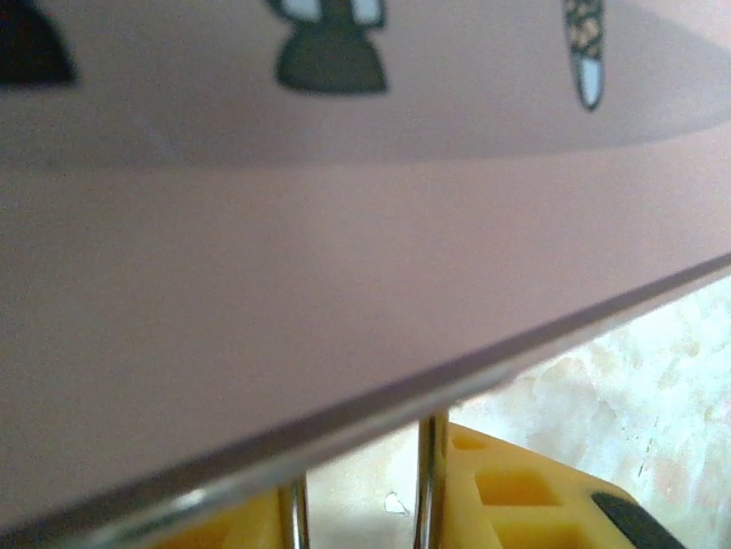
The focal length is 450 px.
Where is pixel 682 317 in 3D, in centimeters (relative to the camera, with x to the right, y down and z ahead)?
(17.8, 2.1, 24.4)

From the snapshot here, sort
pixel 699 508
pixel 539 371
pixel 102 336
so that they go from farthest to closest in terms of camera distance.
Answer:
pixel 699 508 → pixel 539 371 → pixel 102 336

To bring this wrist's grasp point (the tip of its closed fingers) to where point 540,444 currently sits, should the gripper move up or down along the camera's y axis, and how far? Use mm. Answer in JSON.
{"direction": "down", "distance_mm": 32}

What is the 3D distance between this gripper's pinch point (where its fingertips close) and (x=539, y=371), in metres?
0.107

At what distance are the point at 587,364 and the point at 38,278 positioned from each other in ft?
0.661

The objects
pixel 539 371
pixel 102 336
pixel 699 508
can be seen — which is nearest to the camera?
pixel 102 336

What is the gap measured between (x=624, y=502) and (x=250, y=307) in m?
0.057

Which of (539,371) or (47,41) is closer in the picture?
(47,41)

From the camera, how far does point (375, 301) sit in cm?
6.2

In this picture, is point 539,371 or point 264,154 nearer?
point 264,154

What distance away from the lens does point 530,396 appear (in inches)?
6.79

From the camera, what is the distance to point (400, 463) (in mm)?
138

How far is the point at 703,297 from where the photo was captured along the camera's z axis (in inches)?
10.14

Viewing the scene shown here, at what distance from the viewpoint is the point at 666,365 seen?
237 mm

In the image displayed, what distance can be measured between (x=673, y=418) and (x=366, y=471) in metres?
0.209

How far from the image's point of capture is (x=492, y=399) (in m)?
0.160

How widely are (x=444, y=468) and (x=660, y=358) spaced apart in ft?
0.714

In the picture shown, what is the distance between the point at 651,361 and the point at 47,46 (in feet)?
0.870

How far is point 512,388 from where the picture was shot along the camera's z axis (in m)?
0.166

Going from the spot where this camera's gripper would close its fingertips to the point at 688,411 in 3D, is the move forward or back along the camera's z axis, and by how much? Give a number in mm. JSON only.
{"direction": "forward", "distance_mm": 163}

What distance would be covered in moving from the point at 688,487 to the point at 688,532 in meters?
0.028

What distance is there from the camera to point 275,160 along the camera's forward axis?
60 mm

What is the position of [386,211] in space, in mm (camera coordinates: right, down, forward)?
(4, -10, 65)

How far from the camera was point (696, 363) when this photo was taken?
0.259m

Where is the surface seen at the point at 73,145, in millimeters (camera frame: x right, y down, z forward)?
(-33, -15, 51)

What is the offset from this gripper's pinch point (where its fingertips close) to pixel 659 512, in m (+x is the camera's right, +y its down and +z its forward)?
(0.165, 0.095, 0.151)
